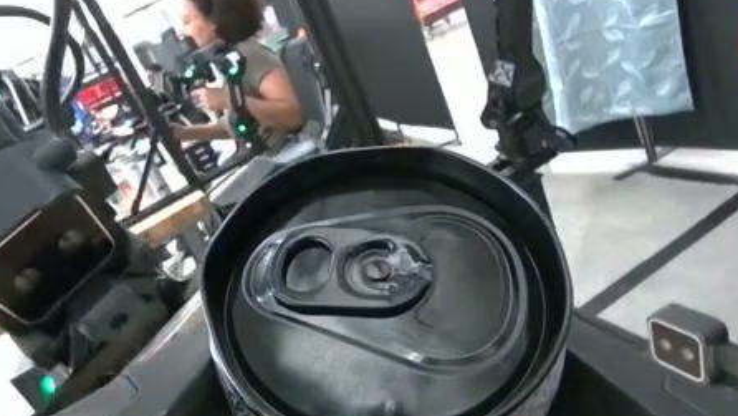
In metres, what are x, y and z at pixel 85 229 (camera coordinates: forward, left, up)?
(0.192, 0.106, -0.008)

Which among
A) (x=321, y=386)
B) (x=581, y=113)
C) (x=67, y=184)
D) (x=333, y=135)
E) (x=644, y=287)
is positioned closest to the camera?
(x=321, y=386)

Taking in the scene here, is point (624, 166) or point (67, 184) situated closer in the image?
point (67, 184)

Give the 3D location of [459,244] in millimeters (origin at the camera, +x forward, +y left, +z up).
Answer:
(85, -14, -6)

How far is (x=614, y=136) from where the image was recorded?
292.0 cm

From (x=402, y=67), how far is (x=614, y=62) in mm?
1446

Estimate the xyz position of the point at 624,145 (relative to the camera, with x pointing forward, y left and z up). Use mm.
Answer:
(2908, -1326, 322)

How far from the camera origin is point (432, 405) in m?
0.072

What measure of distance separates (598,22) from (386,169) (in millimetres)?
2729

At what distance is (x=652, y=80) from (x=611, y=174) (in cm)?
55.4

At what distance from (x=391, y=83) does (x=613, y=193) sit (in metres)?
1.681

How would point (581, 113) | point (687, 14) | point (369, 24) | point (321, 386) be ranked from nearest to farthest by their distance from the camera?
point (321, 386), point (687, 14), point (581, 113), point (369, 24)

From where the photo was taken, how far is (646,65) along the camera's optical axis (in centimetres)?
244.8

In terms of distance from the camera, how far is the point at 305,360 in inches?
2.98

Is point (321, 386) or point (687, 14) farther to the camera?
point (687, 14)

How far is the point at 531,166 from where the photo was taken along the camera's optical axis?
2.925 ft

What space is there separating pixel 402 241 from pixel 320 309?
0.65 inches

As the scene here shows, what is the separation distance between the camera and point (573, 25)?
259.4cm

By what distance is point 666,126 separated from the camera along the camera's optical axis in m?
2.620

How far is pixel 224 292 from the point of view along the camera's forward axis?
84 mm

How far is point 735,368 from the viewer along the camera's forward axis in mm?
402

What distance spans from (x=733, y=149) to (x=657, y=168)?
1.119 ft

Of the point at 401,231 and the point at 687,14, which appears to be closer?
the point at 401,231
